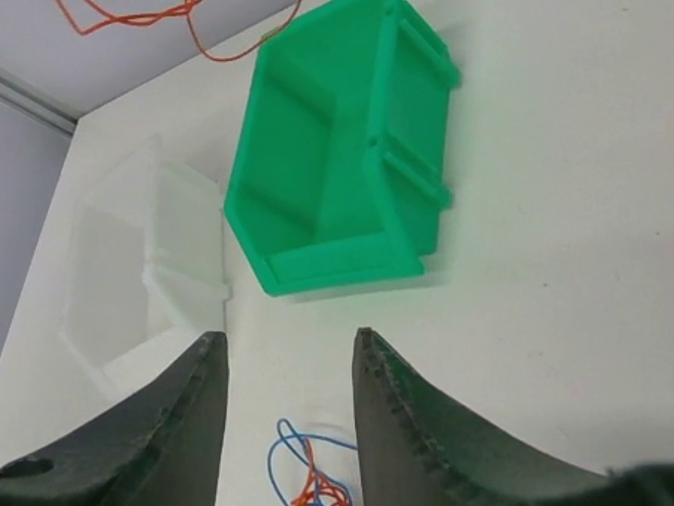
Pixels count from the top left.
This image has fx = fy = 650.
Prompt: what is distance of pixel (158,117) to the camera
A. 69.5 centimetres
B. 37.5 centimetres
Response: A

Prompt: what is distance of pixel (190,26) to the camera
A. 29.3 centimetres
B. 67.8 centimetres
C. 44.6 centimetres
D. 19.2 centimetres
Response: B

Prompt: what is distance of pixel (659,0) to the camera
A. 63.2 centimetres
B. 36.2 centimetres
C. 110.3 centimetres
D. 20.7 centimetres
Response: B

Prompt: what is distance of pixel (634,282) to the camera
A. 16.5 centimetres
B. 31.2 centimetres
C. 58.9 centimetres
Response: B

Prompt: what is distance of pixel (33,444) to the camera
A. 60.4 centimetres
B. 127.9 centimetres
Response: A

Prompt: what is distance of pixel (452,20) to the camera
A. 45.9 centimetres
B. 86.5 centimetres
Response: A

